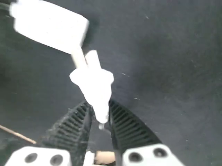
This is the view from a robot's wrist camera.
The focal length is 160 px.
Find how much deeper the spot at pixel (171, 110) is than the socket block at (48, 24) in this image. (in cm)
5.6 cm
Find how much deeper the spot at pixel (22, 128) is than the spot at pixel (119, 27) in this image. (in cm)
7.0 cm
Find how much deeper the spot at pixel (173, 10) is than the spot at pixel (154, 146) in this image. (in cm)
4.4 cm
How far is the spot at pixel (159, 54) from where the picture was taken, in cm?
14.2 cm
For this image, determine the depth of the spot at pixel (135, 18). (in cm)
12.8 cm
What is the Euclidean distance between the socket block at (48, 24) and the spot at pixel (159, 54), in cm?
9.5 cm
